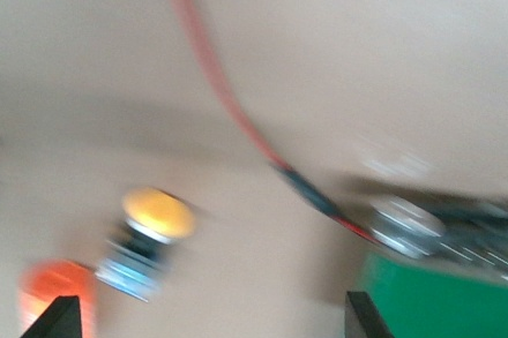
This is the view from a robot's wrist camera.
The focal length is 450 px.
> Sliding the orange cylinder at x=51, y=279 toward the yellow button at x=149, y=207? Push it left or right, as the camera sees it?
Right.
> Suppose the yellow button at x=149, y=207 stays put and the orange cylinder at x=51, y=279 gets nudged toward it. Seen from the camera, does the orange cylinder at x=51, y=279 slide left or right?
Right.
> If paint floods the photo upward from the bottom, does the orange cylinder at x=51, y=279 stay clear of it longer than the yellow button at x=149, y=207?
No.
> If this photo were flipped upside down, would the yellow button at x=149, y=207 appear above the orange cylinder at x=51, y=279?
No.
